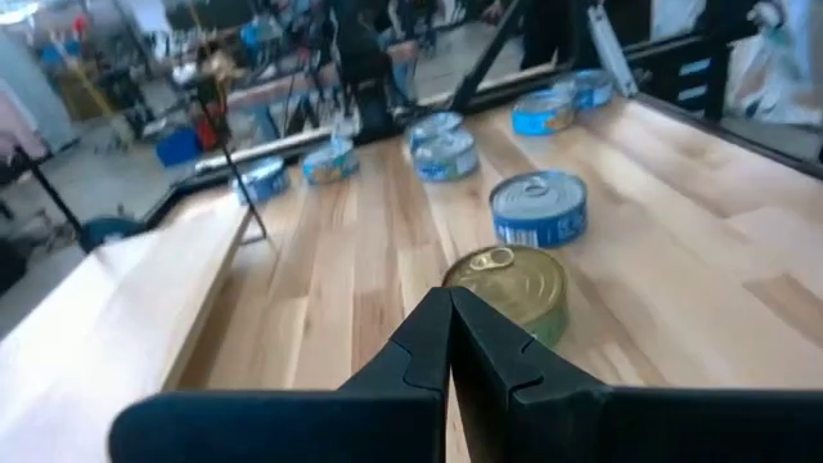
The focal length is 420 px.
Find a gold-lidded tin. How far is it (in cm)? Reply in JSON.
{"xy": [509, 274], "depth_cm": 28.5}
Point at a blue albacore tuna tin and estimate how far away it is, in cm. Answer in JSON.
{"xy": [538, 199], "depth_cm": 36.7}
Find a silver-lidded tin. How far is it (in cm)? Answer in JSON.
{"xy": [441, 122], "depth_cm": 60.2}
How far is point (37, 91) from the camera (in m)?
4.040
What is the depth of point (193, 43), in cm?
421.8
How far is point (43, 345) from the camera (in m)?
0.345
